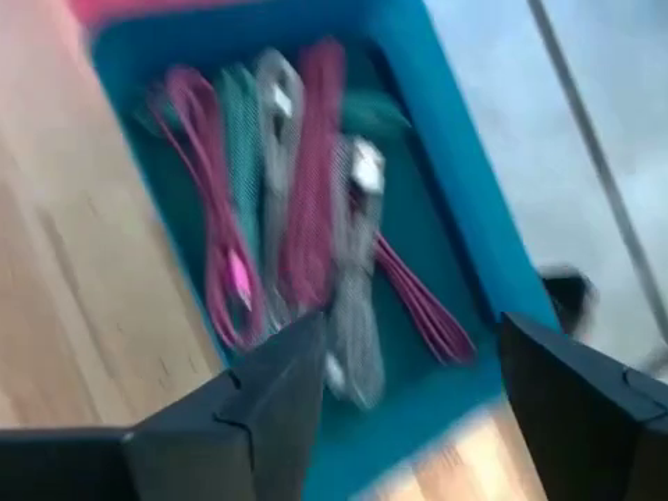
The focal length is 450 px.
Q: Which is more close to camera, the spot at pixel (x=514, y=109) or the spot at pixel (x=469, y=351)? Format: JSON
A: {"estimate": "spot at pixel (x=469, y=351)"}
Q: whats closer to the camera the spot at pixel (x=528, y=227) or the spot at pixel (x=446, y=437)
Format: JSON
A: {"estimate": "spot at pixel (x=446, y=437)"}
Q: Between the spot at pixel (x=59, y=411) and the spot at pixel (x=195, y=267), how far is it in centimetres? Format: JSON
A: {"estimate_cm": 9.7}
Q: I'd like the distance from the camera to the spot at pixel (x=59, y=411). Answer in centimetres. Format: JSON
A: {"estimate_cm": 23.9}
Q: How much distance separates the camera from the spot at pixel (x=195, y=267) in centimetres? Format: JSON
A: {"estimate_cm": 26.8}
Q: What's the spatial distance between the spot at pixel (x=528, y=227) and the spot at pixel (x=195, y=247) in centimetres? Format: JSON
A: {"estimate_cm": 137.8}
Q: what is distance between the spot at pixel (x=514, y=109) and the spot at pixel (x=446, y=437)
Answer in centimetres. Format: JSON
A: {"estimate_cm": 150.8}
